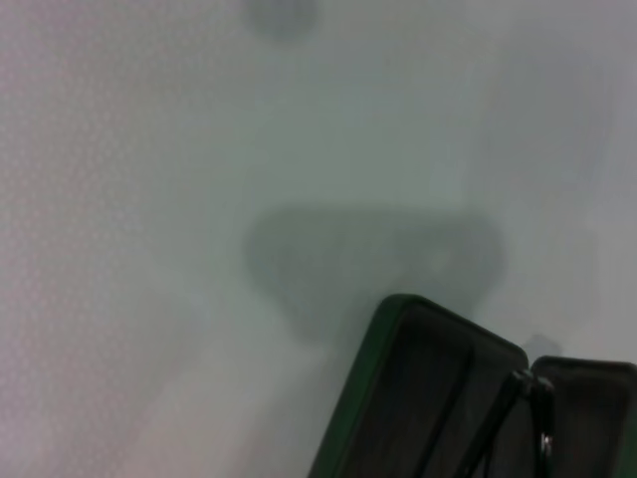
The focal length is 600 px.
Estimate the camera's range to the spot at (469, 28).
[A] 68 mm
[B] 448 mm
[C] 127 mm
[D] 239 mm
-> [D]
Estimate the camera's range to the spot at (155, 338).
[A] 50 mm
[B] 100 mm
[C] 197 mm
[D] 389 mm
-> [C]
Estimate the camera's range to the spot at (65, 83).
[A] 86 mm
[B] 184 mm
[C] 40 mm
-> [B]
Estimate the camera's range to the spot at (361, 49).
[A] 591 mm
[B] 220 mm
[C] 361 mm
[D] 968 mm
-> [B]
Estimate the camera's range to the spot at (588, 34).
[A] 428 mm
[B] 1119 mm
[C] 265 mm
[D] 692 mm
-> [C]
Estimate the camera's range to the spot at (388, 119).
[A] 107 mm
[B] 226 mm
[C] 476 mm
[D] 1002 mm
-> [B]
